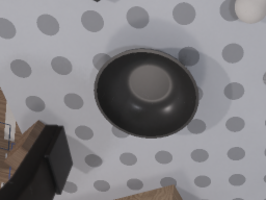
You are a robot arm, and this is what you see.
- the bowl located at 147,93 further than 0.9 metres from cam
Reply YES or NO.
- NO
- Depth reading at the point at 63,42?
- 0.395 metres
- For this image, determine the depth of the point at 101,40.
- 0.386 metres
